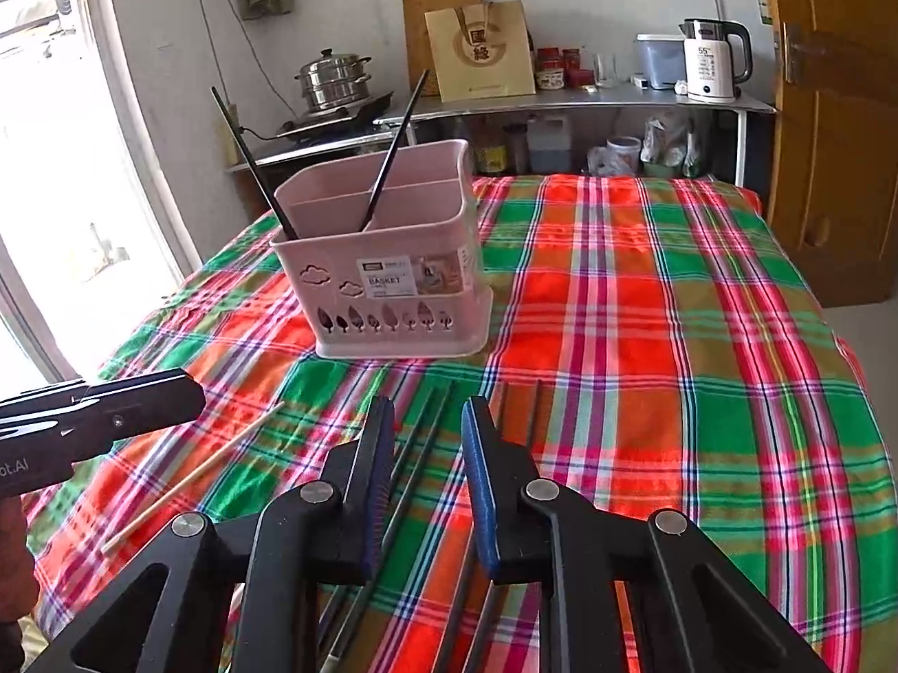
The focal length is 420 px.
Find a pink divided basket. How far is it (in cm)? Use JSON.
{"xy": [401, 287], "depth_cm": 29.4}
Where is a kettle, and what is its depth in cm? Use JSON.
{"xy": [711, 80], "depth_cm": 80.6}
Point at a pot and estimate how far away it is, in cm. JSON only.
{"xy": [333, 82], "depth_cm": 129.2}
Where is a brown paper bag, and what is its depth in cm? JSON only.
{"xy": [478, 42], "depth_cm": 112.4}
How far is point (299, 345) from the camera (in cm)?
36.4
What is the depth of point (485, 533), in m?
0.07
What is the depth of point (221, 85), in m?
1.32
